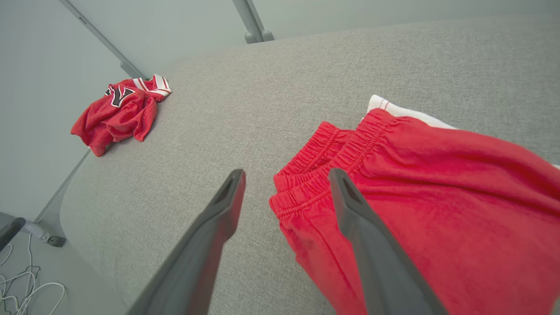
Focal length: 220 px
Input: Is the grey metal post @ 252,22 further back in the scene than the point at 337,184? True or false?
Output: True
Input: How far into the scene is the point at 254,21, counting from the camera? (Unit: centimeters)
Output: I'd say 68.1 cm.
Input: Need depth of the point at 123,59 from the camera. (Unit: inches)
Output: I'd say 43.6 in.
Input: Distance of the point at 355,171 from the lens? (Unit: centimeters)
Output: I'd say 14.6 cm.
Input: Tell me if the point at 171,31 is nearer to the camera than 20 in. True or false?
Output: False
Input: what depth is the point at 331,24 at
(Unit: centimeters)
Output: Somewhere near 58.9 cm.
